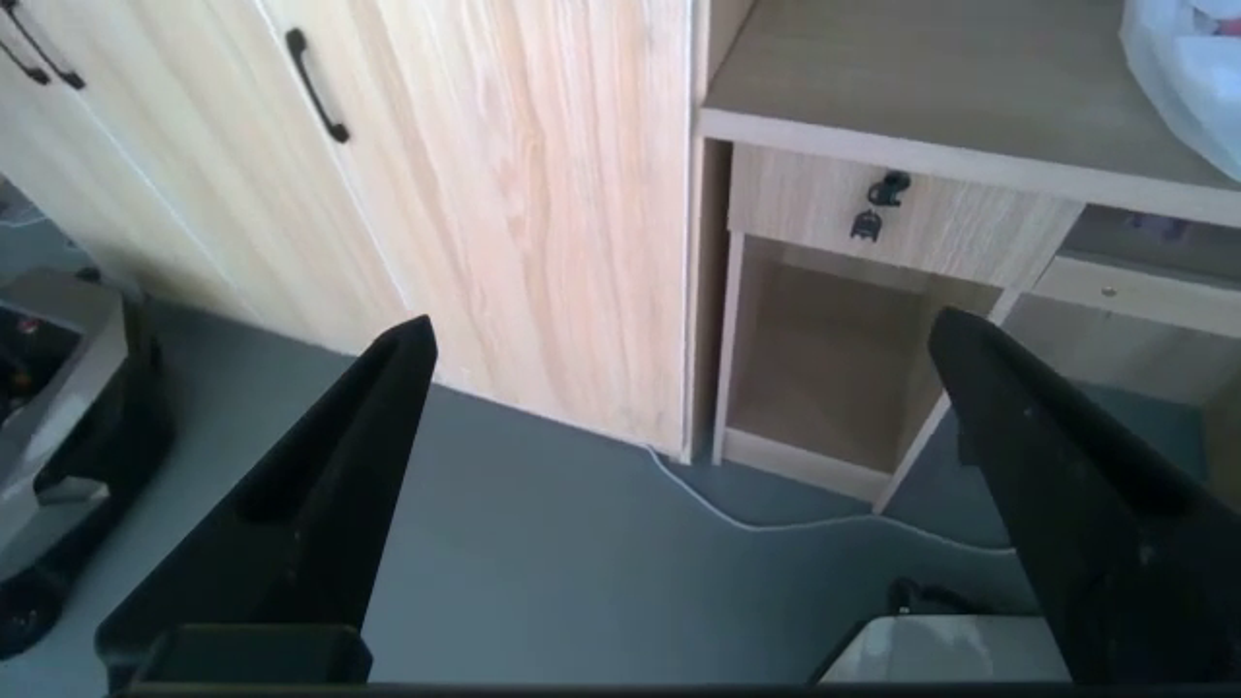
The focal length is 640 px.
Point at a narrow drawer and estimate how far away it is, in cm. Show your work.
Pixel: (966, 231)
Edge pixels: (731, 190), (1058, 247)
Span in the image = √((1058 − 731)² + (247 − 190)²) = 332 px
Actual span ≈ 29.9 cm
Depth = focal length × actual span / span in the image = 640 × 29.9 / 332 = 57.6 cm
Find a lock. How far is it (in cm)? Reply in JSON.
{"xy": [867, 223], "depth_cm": 59.3}
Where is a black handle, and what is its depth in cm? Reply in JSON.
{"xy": [295, 37], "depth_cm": 61.7}
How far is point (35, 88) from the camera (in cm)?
85.0
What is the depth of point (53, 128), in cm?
91.1
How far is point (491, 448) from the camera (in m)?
1.147
